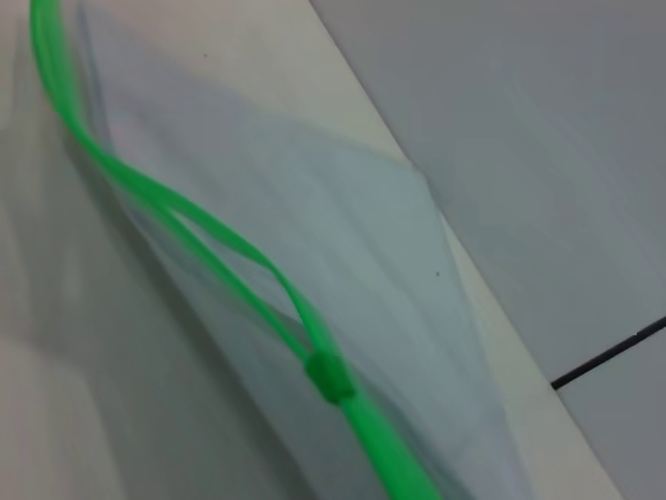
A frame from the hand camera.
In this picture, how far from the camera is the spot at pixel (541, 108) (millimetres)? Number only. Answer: 411
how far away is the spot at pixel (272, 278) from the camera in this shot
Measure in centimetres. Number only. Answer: 33.5
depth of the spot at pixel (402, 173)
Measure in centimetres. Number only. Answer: 44.9
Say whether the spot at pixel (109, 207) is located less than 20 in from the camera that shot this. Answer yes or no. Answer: yes
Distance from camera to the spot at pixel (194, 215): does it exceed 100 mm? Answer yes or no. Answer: yes
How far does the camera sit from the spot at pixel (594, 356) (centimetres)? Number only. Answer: 40.6
